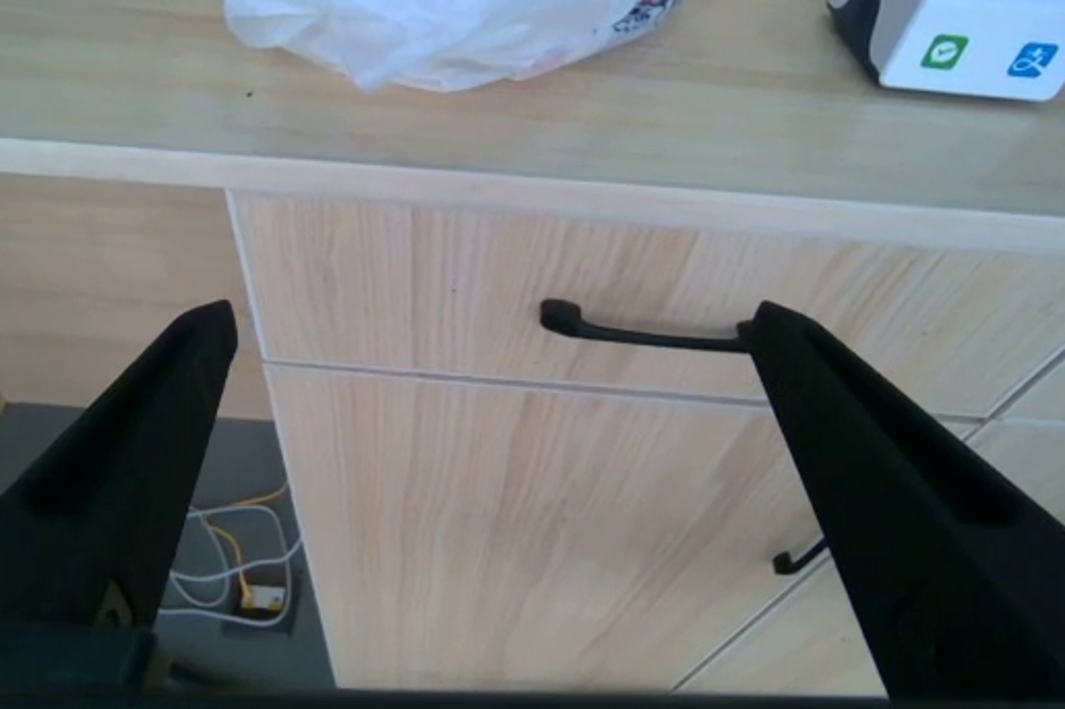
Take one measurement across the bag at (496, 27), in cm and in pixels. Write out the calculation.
Actual span ~ 21.1 cm
Endpoints: (230, 27), (654, 27)
Span in the image = 654 - 230 = 424 px
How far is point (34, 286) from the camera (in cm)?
105.7
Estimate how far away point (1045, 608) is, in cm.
6.9
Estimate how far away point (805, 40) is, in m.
0.383
